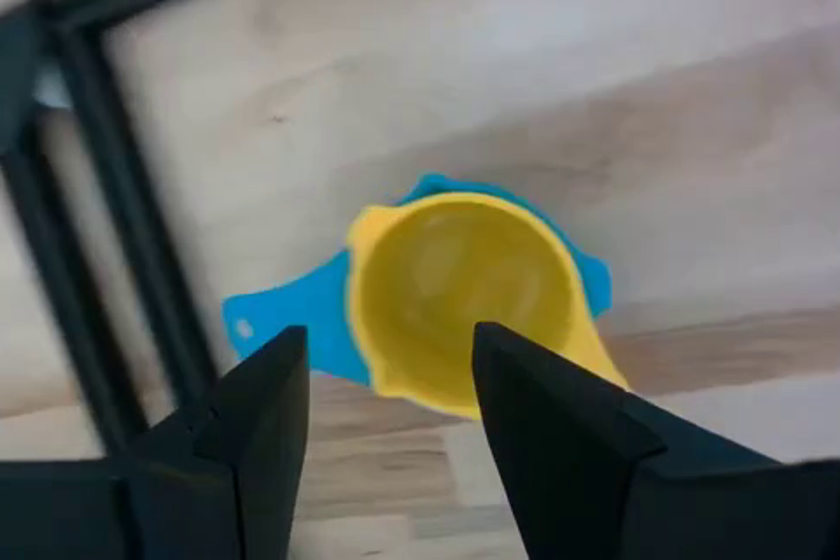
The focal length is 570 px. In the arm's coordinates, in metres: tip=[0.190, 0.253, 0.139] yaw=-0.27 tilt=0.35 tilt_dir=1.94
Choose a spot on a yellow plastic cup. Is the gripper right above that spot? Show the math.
Yellow plastic cup: at (462, 263)
Where the gripper would land: (429, 277)
Error right in the picture ≈ 0.014 m
Error up in the picture ≈ 0.006 m
Picture right, in the arm's axes = (cos(yaw), sin(yaw)) = (cos(-0.27), sin(-0.27)) = (0.964, -0.267)
Picture up, in the arm's axes = (-sin(yaw), cos(yaw)) = (0.267, 0.964)
Move = error right · picture right + error up · picture up = 0.014 · (0.964, -0.267) + 0.006 · (0.267, 0.964) = (0.015, 0.002) m
New position = tip + move = (0.190, 0.253) + (0.015, 0.002) = (0.205, 0.255) m
Distance to move = √(0.015² + 0.002²) = 0.015 m
Lined up (within 0.02 m)? 0.015 < 0.02, so yes
